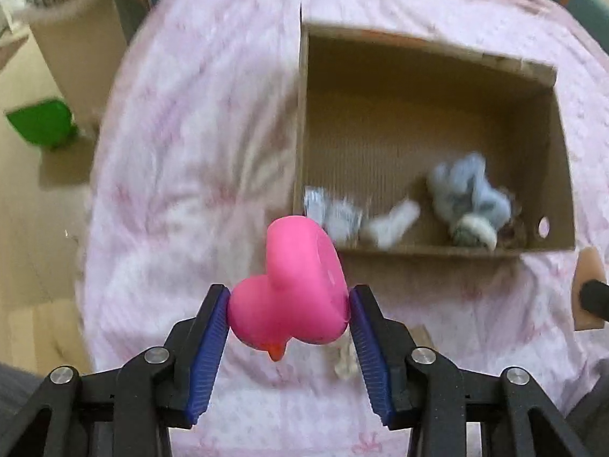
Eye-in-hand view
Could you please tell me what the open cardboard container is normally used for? Storing or carrying things.
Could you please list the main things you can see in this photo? I can see two gripper fingers holding a pink rubbery toy, an open box with several small items inside, a pale pink patterned cloth and a green object on the floor.
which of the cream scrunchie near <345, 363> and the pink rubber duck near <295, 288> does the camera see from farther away cream scrunchie
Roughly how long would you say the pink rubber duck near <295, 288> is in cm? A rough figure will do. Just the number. 5
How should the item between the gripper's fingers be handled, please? Please hold it with a gentle but steady grip, as it looks soft and rounded and could be squashed or slip out.
